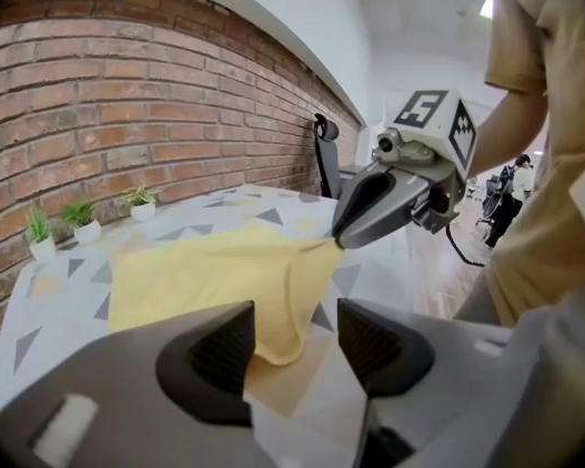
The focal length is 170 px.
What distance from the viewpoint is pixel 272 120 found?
68.4cm

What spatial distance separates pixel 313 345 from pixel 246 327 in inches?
3.30

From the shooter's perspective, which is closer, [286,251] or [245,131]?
[286,251]

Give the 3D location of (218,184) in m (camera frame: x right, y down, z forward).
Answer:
(-0.274, -0.180, 0.564)

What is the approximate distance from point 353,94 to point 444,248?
2.025m

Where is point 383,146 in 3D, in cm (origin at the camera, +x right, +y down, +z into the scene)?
(10.2, -9.6, 15.7)

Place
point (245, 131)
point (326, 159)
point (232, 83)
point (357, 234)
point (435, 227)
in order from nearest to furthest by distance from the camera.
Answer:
point (357, 234)
point (435, 227)
point (232, 83)
point (245, 131)
point (326, 159)

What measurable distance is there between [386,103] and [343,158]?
1.349 m

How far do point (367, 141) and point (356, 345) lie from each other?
2840 mm

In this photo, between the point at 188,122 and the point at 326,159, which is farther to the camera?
the point at 326,159

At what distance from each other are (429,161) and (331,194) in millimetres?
870

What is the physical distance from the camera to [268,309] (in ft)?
0.545

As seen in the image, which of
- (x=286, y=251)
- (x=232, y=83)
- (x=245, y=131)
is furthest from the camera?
(x=245, y=131)

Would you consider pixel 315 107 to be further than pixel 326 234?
Yes

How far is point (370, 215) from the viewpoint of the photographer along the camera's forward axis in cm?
14.7

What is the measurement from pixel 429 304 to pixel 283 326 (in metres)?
1.385

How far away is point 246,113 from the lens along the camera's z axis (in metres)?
0.552

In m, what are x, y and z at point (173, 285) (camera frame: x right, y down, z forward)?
(-0.151, 0.068, 0.183)

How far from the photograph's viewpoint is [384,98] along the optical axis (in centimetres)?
186.9

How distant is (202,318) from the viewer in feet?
0.218

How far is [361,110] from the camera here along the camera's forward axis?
1.623 metres

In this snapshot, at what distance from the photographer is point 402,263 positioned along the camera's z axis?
244 mm

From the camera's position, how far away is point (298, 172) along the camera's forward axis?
1030mm
